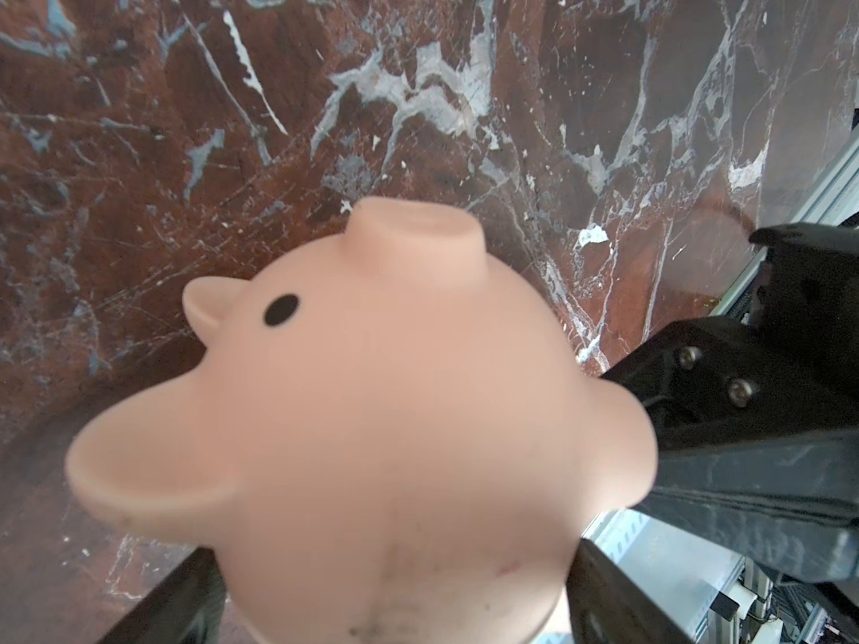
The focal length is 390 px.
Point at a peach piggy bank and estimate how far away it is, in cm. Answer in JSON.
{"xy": [392, 452], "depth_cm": 6.3}
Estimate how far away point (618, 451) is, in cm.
8.1
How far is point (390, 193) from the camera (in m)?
0.149
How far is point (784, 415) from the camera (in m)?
0.093
